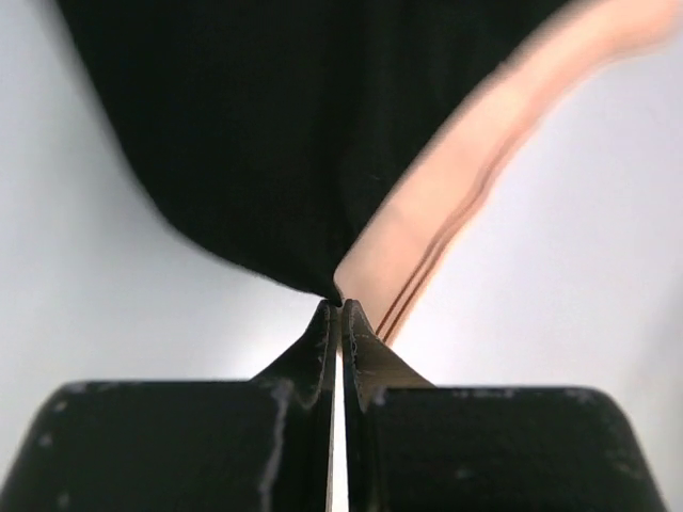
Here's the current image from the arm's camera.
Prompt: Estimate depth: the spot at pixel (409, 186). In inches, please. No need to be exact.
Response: approximately 7 inches

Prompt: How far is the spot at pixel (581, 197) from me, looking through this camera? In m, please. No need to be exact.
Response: approximately 0.22 meters

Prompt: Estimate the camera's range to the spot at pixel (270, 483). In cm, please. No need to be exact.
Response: approximately 3 centimeters

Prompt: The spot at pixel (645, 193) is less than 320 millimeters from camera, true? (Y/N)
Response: Y

